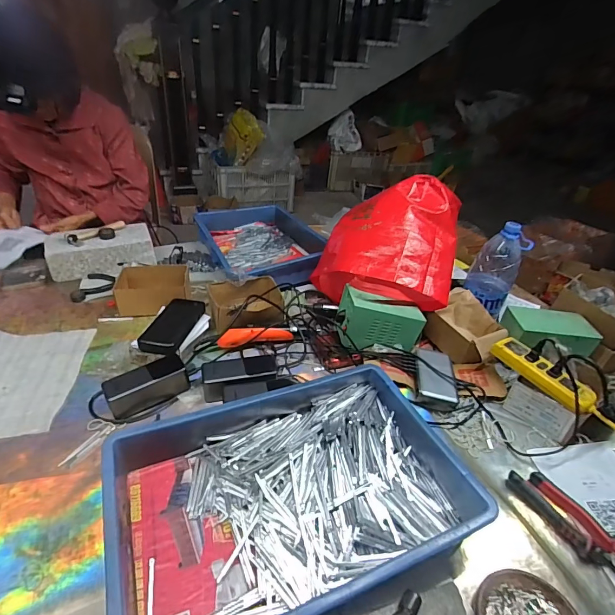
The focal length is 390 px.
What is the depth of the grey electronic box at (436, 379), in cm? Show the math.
Opposite edges: (434, 350), (438, 410)
Physical size ~ 11.7 cm
Size in the image = sqrt((438 - 434)**2 + (410 - 350)**2) = 60 px
Distance = focal length * physical size / size in the image = 390 * 11.7 / 60 = 76.0 cm
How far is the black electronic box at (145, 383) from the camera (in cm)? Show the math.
Opposite edges: (107, 404), (186, 369)
Physical size ~ 14.9 cm
Size in the image = sqrt((186 - 107)**2 + (404 - 369)**2) = 86 px
Distance = focal length * physical size / size in the image = 390 * 14.9 / 86 = 67.6 cm
